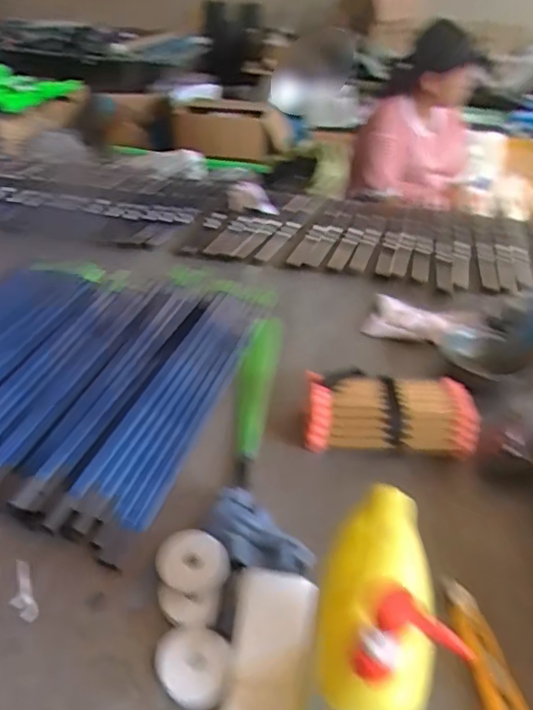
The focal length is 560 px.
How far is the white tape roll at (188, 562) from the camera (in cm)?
59.6
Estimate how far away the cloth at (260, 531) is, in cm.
62.2
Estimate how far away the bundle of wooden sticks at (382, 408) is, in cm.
77.0
